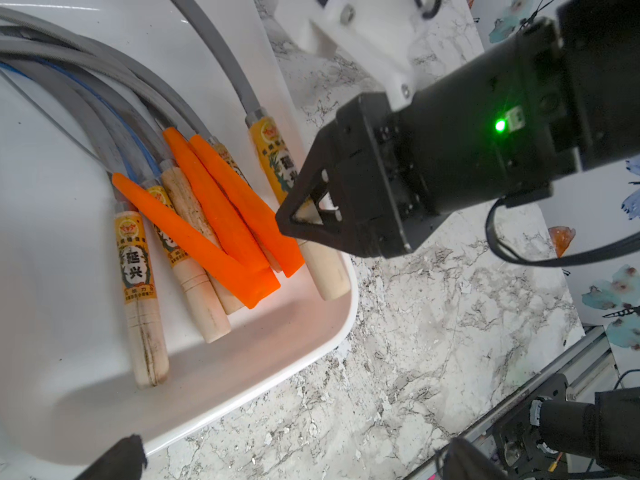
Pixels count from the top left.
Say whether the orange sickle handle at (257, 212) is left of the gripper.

Yes

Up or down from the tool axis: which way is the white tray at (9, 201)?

up

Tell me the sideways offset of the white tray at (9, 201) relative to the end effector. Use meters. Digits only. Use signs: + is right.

-0.204

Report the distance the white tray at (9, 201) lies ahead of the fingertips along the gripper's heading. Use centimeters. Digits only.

16.1

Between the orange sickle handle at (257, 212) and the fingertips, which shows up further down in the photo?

The fingertips

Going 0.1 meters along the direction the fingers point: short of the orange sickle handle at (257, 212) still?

Yes

